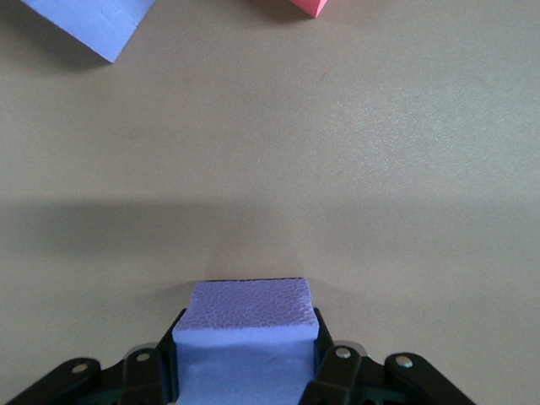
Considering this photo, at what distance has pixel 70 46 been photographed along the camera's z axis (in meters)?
0.176

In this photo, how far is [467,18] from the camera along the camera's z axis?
174 mm

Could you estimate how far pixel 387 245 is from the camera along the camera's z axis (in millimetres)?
184

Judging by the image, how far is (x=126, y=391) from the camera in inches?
3.50

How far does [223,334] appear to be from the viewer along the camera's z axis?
0.401 ft

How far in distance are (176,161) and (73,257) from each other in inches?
3.21

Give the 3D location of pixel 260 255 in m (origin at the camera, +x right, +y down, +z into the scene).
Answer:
(-0.007, 0.029, 0.182)

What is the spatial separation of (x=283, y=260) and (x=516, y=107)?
0.504 ft

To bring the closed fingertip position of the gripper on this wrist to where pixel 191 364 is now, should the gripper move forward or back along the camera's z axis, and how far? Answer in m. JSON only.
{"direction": "back", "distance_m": 0.040}

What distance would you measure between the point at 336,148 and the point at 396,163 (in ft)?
0.114

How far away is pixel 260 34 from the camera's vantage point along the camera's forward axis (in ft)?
0.573

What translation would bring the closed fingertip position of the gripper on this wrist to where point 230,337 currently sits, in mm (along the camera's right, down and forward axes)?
(-5, -10, -42)

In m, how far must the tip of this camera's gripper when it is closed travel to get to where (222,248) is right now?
0.043

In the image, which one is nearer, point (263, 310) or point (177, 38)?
point (263, 310)

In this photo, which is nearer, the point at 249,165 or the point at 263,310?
the point at 263,310

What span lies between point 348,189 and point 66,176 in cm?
15.8

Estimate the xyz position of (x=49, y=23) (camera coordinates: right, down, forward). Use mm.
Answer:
(-120, -97, 175)

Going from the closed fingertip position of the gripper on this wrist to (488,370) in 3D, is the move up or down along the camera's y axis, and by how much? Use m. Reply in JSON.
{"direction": "down", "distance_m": 0.038}

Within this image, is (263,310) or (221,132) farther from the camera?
(221,132)

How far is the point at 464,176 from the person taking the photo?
181 mm

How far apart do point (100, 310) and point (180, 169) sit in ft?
0.310

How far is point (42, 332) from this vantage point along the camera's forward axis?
0.619 feet

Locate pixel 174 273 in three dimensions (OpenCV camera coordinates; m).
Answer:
(-0.055, 0.039, 0.184)

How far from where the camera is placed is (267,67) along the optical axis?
17.6cm

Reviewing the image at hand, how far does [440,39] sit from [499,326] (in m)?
0.166
